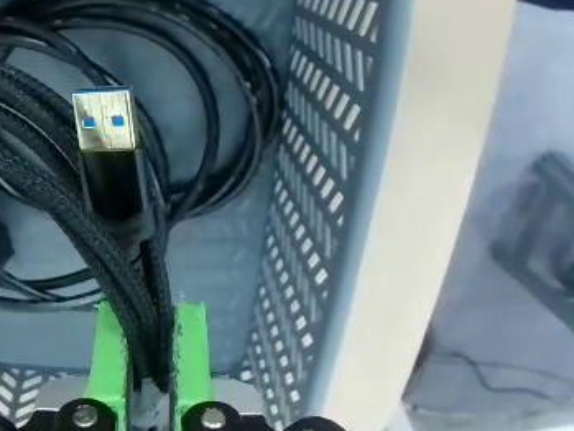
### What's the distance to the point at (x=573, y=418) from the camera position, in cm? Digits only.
189.2

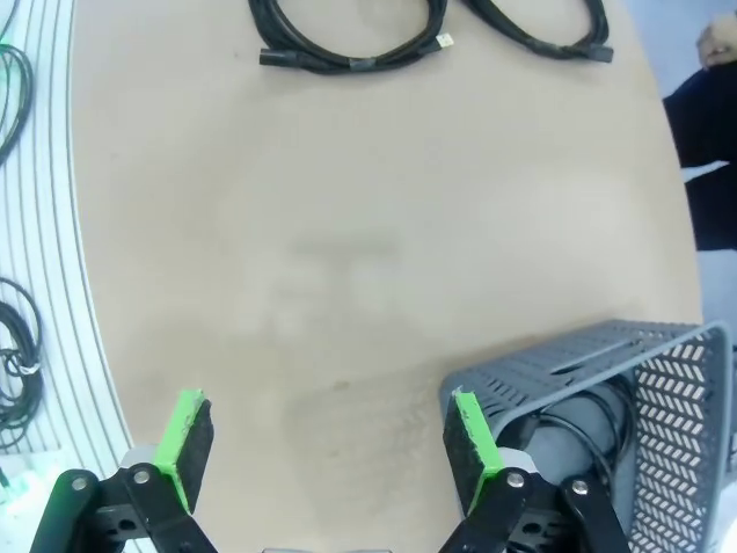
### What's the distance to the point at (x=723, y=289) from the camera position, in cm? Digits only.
136.8

